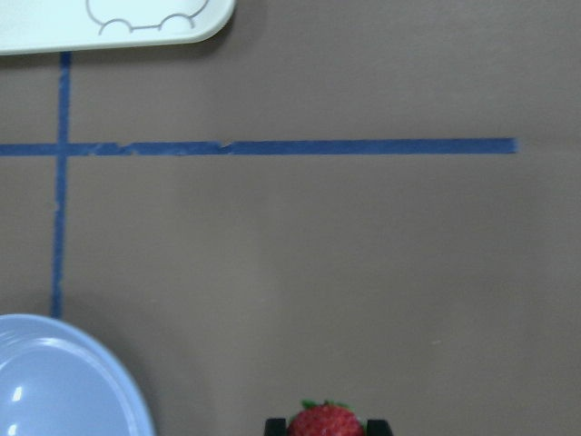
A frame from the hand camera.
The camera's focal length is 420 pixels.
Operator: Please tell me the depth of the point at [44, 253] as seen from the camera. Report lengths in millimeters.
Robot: Roughly 330 mm.
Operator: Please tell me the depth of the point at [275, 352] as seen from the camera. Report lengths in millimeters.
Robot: Roughly 291 mm.
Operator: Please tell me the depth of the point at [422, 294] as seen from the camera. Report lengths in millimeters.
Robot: Roughly 273 mm.
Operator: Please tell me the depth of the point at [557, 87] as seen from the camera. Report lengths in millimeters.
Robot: Roughly 262 mm.
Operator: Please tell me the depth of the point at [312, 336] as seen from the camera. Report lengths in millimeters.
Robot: Roughly 286 mm.
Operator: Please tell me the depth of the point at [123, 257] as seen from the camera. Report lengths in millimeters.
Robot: Roughly 316 mm.
